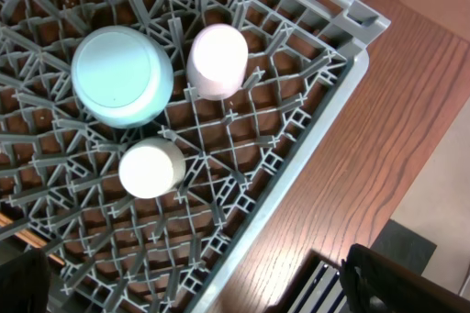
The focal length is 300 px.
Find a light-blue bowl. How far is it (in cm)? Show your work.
Location: (121, 63)
Opposite edges: (85, 38), (159, 112)
Apparent size = √((159 − 85)² + (112 − 38)²) = 105 px
Physical size ≈ 11.2 cm
Depth = focal length × physical size ÷ apparent size = 300 × 11.2 ÷ 105 = 32.0 cm
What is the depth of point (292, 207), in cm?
41.8
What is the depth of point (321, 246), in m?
0.42
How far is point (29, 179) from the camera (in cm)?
42.3
